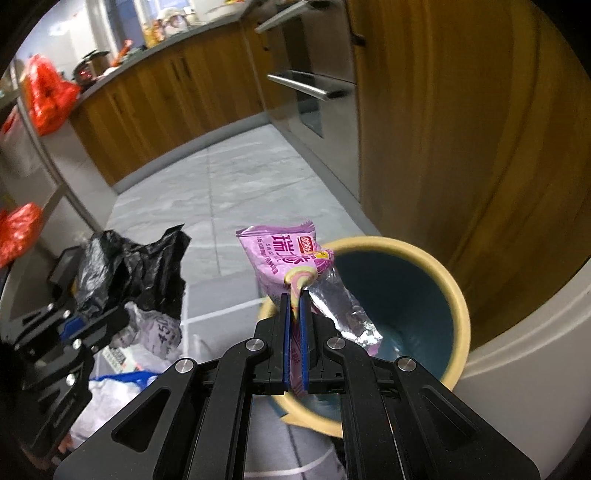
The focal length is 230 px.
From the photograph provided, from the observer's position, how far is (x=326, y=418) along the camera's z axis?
18.1 cm

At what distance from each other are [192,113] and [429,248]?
1.406 meters

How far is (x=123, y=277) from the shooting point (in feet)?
0.424

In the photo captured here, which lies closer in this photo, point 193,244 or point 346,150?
point 346,150

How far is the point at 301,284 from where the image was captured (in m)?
0.122

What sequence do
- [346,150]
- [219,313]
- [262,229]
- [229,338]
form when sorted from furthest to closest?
[346,150] → [219,313] → [229,338] → [262,229]

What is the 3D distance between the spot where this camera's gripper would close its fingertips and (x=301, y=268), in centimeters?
2.3

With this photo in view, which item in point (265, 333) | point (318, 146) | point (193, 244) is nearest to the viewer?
point (265, 333)

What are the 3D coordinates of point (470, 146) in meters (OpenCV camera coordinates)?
(0.201, -0.112, 0.188)

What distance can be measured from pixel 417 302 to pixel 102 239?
1.322 feet

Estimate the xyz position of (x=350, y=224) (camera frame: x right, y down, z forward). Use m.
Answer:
(0.169, -0.061, 0.696)

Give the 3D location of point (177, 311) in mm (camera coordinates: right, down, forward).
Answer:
(-82, 47, 137)

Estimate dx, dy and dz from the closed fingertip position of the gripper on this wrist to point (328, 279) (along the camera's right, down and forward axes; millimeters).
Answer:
(20, -13, 17)

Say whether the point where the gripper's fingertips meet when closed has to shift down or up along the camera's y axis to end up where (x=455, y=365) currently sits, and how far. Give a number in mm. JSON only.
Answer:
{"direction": "down", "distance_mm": 94}

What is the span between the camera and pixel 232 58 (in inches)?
37.36

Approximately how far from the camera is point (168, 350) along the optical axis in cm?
15.9

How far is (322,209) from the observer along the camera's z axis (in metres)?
0.758

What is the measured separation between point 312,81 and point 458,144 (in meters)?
0.457

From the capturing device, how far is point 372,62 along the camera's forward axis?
0.862 feet

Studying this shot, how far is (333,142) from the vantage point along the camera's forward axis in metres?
0.573

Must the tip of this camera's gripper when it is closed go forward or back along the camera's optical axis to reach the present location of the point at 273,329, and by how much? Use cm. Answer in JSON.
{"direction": "back", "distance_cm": 3.9}

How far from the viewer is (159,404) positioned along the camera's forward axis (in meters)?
0.049

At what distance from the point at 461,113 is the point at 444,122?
33mm

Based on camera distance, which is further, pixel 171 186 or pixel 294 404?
pixel 171 186

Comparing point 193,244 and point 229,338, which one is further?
point 193,244

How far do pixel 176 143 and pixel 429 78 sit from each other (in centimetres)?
145.5

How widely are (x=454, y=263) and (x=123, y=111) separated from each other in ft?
5.380
